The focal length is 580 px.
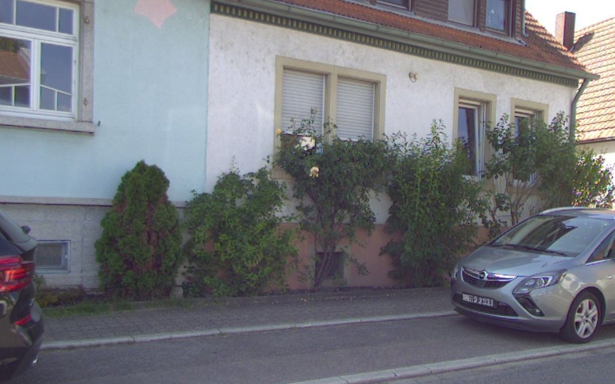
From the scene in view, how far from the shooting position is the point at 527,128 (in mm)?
11938

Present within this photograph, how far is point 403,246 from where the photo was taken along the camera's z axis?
9981mm

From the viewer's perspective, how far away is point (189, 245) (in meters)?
8.96

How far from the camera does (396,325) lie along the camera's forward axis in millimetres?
7547

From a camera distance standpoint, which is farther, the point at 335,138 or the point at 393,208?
the point at 393,208

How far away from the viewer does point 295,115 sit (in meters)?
10.2

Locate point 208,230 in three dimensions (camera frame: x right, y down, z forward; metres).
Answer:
(-1.53, 0.58, 9.07)

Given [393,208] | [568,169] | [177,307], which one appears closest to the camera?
[177,307]

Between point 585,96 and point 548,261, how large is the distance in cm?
1349

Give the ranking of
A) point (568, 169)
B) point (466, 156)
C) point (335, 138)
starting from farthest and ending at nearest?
point (466, 156)
point (568, 169)
point (335, 138)

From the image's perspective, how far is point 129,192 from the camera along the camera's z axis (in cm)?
792

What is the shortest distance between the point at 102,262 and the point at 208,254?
1.51m

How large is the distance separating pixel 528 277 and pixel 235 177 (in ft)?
15.4

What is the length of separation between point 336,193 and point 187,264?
279cm

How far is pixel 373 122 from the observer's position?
10.9 m

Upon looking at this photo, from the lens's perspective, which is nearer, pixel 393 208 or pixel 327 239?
pixel 327 239

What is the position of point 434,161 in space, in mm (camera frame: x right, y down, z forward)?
(2294, -526, 10531)

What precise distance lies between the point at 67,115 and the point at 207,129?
2021mm

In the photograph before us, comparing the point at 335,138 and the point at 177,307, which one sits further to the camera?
the point at 335,138

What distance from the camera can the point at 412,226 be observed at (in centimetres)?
1025

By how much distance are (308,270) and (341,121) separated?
2.67m

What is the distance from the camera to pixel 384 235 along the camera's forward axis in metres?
10.9

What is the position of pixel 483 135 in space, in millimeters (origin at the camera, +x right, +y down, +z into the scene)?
(3651, -1128, 12176)
